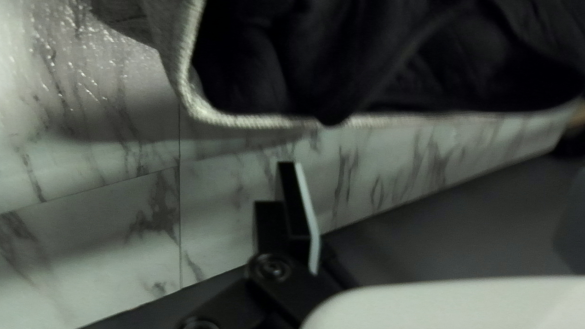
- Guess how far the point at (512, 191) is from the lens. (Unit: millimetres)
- Around 701 millimetres
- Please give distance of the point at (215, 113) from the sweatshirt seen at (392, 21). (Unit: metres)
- Around 0.09 metres
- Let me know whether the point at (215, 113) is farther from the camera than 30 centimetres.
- No
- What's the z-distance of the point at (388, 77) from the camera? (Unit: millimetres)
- Around 224 millimetres
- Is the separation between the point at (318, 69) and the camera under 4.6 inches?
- No
